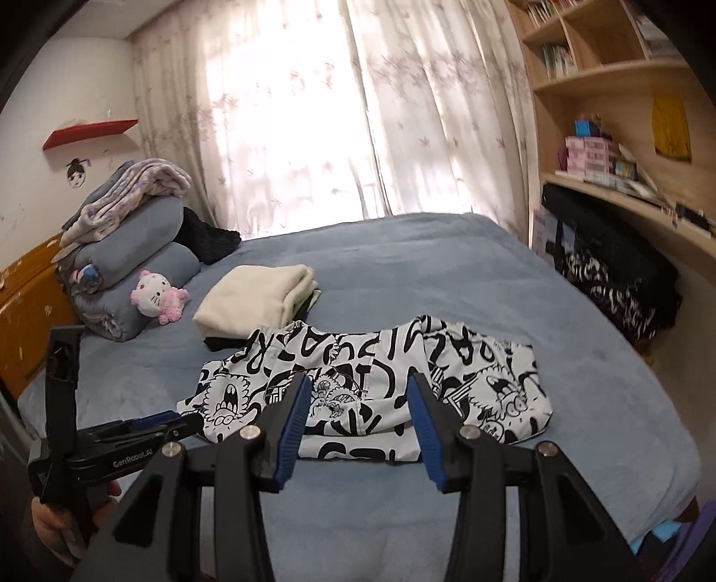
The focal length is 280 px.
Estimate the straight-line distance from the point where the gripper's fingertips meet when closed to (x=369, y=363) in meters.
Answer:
0.327

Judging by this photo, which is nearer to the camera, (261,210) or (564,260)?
(564,260)

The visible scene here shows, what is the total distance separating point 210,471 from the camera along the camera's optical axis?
6.1cm

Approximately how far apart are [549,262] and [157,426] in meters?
1.450

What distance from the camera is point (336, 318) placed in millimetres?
658

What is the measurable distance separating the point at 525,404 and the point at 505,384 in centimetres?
4.8

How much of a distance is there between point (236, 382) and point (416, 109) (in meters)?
1.361

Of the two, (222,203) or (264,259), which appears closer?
(264,259)

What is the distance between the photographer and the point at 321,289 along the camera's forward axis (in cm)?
80.0

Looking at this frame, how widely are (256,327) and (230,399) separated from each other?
0.608 ft

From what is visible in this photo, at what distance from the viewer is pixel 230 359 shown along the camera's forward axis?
52.4 centimetres

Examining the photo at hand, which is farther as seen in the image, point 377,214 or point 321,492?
point 377,214

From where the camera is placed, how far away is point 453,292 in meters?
0.674

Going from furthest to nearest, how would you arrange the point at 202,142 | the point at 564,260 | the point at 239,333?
1. the point at 202,142
2. the point at 564,260
3. the point at 239,333

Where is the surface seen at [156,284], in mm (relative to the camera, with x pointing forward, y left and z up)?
(753, 698, 74)

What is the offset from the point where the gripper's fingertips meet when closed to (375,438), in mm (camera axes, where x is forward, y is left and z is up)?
(218, -21, -146)

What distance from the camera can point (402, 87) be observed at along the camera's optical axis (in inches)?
39.85

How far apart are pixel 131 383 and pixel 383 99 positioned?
1.516 metres

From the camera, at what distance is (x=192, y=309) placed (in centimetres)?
84.7

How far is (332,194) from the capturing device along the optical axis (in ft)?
4.556

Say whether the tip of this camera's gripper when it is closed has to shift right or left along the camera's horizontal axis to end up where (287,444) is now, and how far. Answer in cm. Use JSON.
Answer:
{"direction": "left", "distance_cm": 2.4}

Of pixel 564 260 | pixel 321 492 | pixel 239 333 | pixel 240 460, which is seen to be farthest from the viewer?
pixel 564 260

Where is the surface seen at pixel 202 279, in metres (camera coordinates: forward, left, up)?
(1.091, 0.711, 0.122)

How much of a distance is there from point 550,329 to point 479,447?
55.9 cm

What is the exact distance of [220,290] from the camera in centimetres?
68.3

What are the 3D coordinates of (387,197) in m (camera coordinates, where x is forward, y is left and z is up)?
(1.355, -0.148, 0.570)

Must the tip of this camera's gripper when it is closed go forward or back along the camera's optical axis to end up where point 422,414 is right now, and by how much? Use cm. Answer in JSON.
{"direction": "back", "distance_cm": 3.8}
